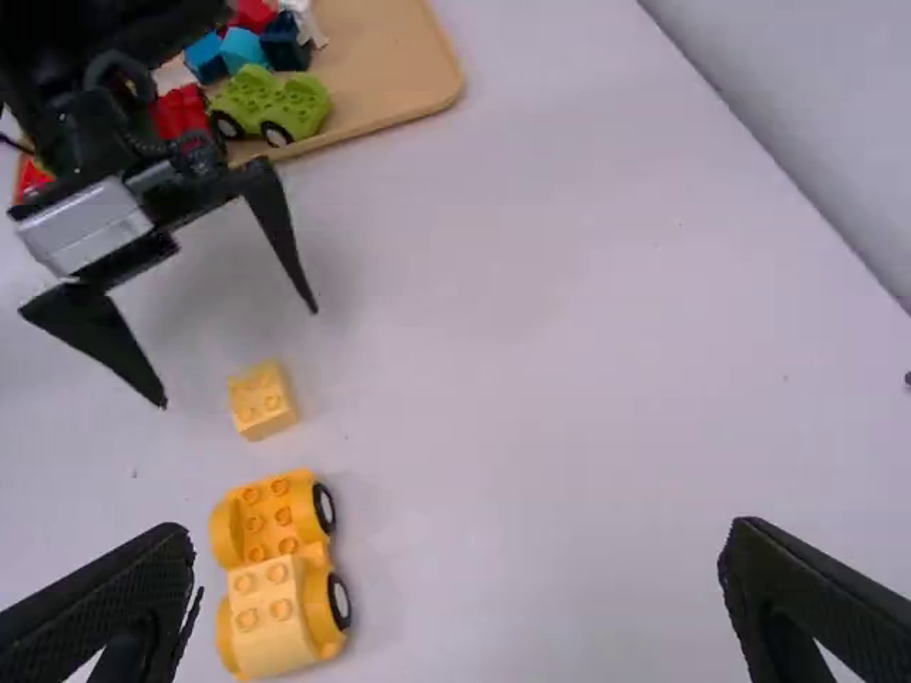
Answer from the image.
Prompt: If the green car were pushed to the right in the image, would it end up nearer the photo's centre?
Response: Yes

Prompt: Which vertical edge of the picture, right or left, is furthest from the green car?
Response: Right

